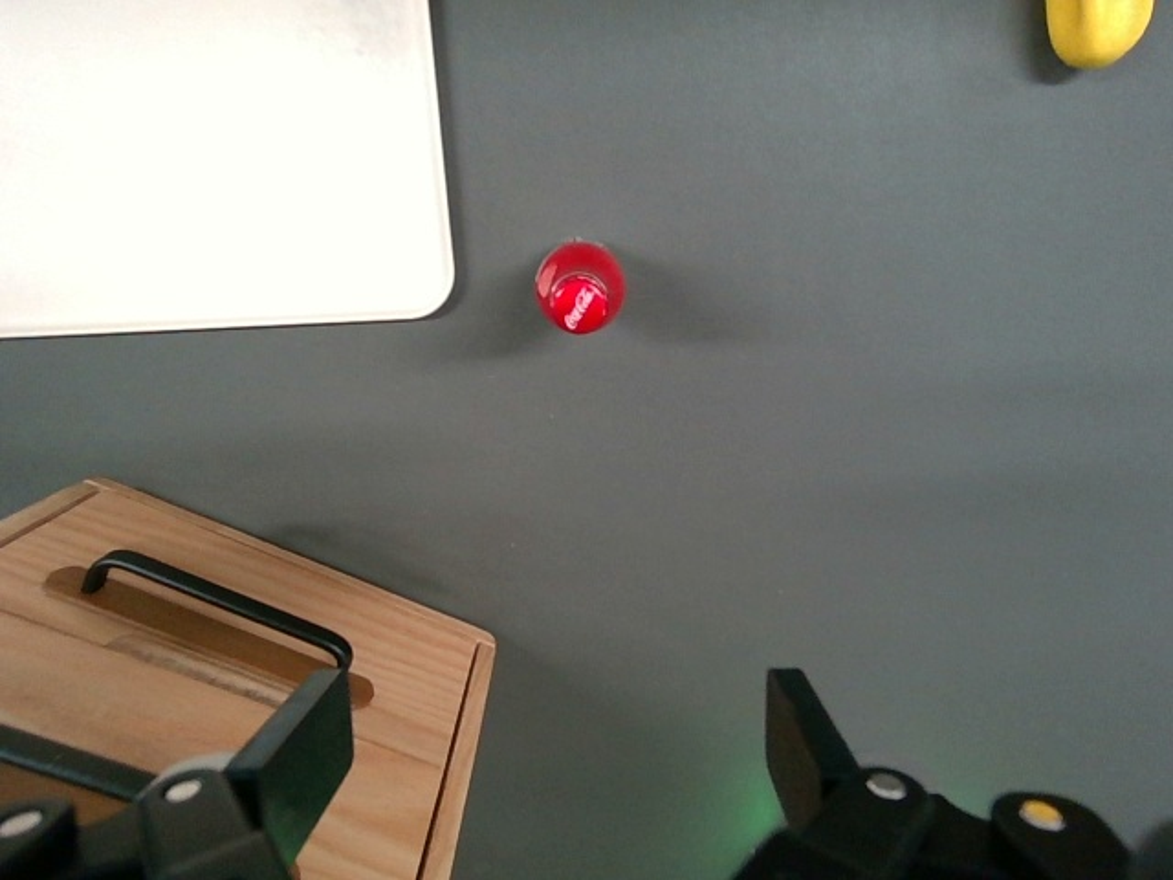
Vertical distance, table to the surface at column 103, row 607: 13.5 cm
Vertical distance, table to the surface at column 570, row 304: 18.2 cm
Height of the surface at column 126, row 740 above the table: 22.1 cm
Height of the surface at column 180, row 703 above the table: 18.7 cm
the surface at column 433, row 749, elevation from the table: 15.4 cm
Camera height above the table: 52.2 cm
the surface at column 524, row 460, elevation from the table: 0.0 cm
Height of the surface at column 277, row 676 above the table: 14.3 cm
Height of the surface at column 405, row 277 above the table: 0.0 cm
